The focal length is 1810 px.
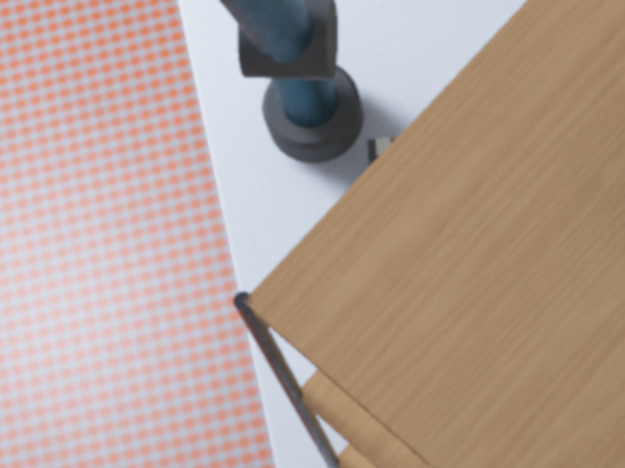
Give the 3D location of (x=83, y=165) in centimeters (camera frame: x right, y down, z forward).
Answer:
(-30.2, -9.1, 239.2)

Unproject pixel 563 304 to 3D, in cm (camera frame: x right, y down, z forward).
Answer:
(10.8, 3.0, 78.1)

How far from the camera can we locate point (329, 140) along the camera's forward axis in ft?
4.332

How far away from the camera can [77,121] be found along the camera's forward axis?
241.5 cm

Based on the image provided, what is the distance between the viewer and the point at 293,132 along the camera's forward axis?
1325 mm

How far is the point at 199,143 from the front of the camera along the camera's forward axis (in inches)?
93.71

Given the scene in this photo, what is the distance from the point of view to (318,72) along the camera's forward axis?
1.216 metres

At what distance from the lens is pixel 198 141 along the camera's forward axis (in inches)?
93.75

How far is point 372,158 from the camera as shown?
131.9 centimetres

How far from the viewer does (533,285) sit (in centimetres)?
78.5

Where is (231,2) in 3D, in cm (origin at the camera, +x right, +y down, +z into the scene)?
(-4.7, -13.5, 105.1)

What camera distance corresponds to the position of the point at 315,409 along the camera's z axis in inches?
37.23
